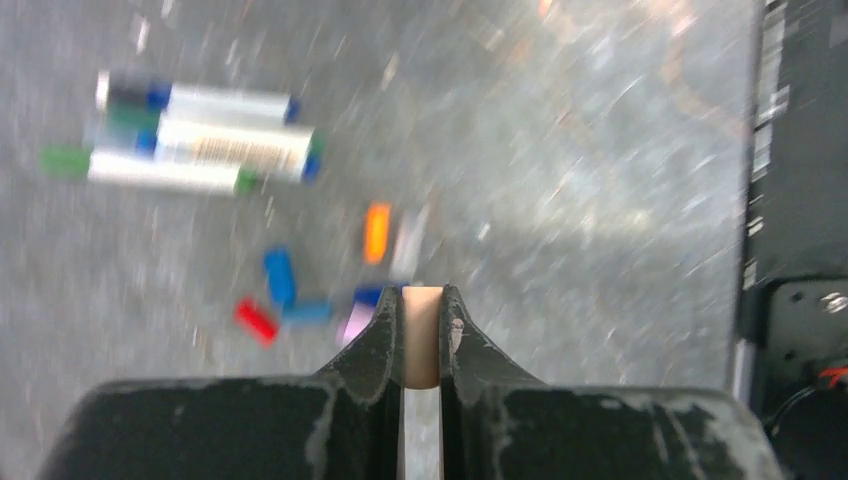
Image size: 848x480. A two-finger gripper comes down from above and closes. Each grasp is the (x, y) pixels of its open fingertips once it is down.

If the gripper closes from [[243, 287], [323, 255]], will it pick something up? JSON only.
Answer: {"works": true}

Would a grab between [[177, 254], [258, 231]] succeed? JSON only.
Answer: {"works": false, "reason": "misses"}

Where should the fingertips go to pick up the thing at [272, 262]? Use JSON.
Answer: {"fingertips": [[260, 295], [314, 280]]}

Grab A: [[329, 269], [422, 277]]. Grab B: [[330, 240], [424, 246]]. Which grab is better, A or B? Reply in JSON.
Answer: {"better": "B", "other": "misses"}

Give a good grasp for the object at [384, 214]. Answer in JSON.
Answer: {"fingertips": [[354, 234], [397, 242]]}

